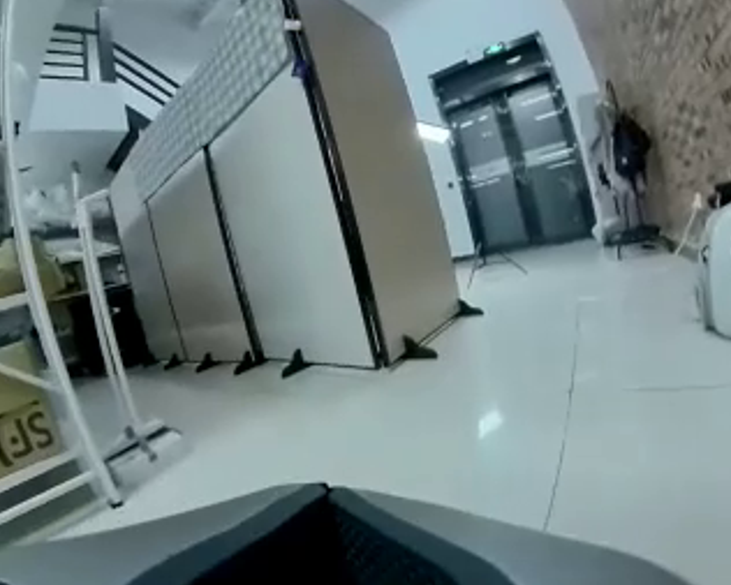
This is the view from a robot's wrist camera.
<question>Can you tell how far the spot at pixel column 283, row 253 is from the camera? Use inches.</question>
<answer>62.0 in</answer>
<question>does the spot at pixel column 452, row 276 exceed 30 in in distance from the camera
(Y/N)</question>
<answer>Y</answer>
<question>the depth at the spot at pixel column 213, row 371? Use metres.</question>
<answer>2.051 m</answer>
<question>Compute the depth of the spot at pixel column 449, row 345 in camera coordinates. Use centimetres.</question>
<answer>152.1 cm</answer>
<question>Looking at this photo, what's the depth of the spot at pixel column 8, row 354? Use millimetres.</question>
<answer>570 mm</answer>
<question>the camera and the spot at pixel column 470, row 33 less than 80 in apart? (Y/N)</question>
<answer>N</answer>
